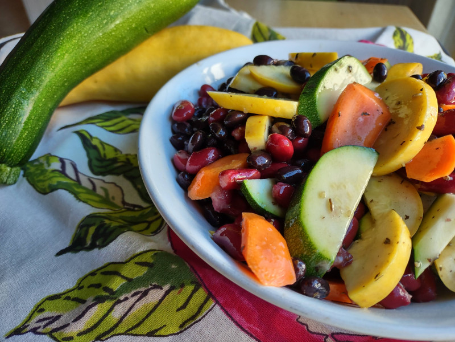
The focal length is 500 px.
> how far is it the orange carrot slice at [266, 251] to the black bean at [314, 286]
about 2.2 cm
> Looking at this photo, is the orange carrot slice at [266, 251] or the chopped vegetable piece at [405, 122] farther from where the picture was taken?
the chopped vegetable piece
> Is the black bean at [314, 286] nearer to the camera than pixel [333, 80], or the other way round?
the black bean at [314, 286]
> Camera distance of the zucchini slice with green skin at [327, 205]?
about 19.7 cm
> Is the camera more than 29 cm away from pixel [385, 249]?
no
